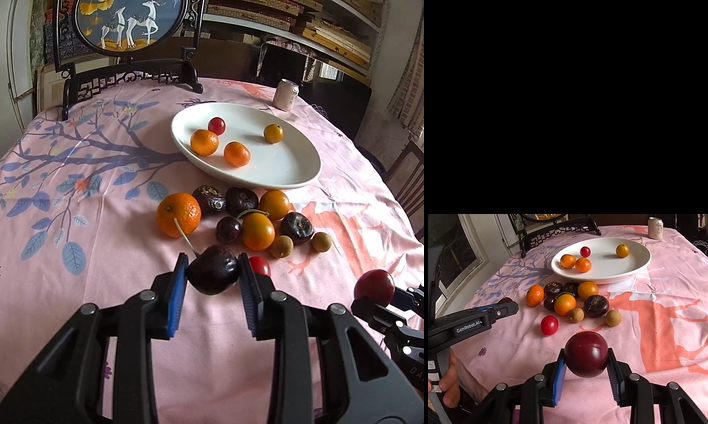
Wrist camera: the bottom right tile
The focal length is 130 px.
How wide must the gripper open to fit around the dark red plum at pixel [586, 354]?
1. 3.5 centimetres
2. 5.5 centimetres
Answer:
1.
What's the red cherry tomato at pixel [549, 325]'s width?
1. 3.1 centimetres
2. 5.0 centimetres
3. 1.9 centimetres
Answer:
1.
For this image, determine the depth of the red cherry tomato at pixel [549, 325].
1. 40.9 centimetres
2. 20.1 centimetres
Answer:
2.
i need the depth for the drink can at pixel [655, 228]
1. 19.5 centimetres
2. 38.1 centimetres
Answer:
2.
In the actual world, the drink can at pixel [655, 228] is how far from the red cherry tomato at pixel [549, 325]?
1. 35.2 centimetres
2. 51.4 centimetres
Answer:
2.
